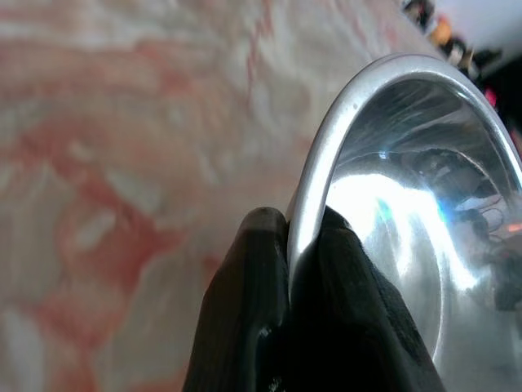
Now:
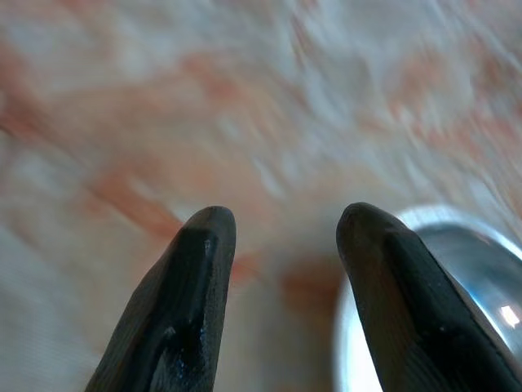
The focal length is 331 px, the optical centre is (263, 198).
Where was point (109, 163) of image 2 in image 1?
[52, 121]
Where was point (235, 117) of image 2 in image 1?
[183, 106]
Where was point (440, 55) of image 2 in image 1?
hidden
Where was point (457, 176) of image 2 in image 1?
hidden
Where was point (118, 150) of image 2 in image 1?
[63, 111]
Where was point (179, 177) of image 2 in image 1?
[120, 147]
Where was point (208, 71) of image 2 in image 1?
[165, 61]
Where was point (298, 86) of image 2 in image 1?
[245, 94]
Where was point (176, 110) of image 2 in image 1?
[128, 88]
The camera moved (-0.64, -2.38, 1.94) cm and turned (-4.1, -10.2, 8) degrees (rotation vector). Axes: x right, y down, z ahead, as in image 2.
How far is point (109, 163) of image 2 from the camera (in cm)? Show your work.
Same point in image 1: (52, 121)
Lens distortion: small
Corrected for the turn = (52, 121) rotated by (4.1, 10.2, -8) degrees = (115, 128)
Parallax in y = 128 - 163 = -35 px
Pixels from centre = 128 - 198 = -70 px
Depth = (focal length · move down - pixels from centre · move ahead) / parallax = (331 · (-2.38) - (-70) · 1.94) / (-35) = (-787.78 - (-135.8)) / (-35) = -651.98 / (-35) = 18.6 cm
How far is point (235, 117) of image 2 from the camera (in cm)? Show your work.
Same point in image 1: (183, 106)
Lens distortion: small
Corrected for the turn = (183, 106) rotated by (4.1, 10.2, -8) degrees = (229, 91)
Parallax in y = 91 - 117 = -26 px
Pixels from centre = 91 - 198 = -107 px
Depth = (focal length · move down - pixels from centre · move ahead) / parallax = (331 · (-2.38) - (-107) · 1.94) / (-26) = (-787.78 - (-207.58)) / (-26) = -580.2 / (-26) = 22.3 cm
